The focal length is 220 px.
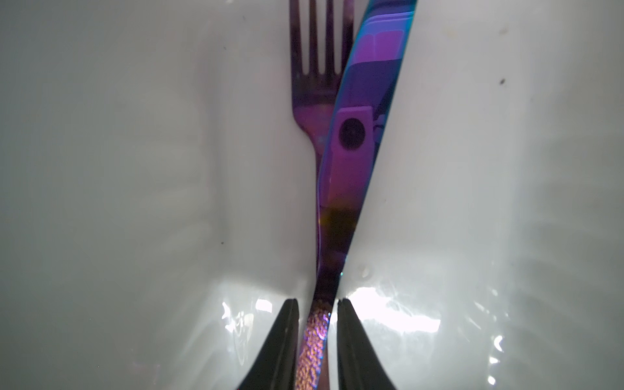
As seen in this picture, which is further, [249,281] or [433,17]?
[249,281]

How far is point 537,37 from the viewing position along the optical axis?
0.08 metres

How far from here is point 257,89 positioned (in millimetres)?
86

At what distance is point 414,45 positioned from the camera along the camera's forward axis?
0.08m

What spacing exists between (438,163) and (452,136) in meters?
0.01

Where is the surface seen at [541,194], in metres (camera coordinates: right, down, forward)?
(0.091, 0.003, 0.088)

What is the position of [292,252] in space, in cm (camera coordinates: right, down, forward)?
(-1.1, 2.7, 10.0)

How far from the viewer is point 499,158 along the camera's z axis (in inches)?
3.33

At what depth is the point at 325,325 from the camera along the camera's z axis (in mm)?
96

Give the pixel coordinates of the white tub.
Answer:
(135, 169)

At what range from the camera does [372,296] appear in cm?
10.3

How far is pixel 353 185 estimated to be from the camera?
79 millimetres

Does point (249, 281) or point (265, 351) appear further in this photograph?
point (249, 281)

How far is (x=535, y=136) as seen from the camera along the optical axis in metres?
0.08

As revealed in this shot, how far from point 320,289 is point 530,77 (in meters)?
0.11

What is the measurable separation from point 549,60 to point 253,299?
0.15m

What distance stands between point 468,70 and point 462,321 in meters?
0.10
